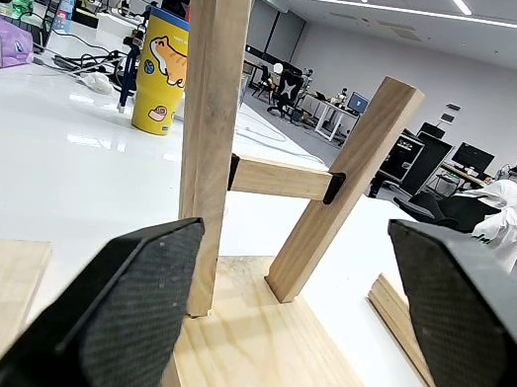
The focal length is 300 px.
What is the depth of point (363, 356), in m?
0.285
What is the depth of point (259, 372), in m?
0.203
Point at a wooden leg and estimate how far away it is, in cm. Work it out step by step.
Pixel: (396, 101)
Edges: (275, 294), (406, 85)
Size in the image = √((406 - 275)² + (294 - 85)²) = 247 px
Physical size ≈ 21.4 cm
Depth = focal length · physical size / size in the image = 300 · 21.4 / 247 = 26.0 cm
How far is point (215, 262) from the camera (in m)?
0.207
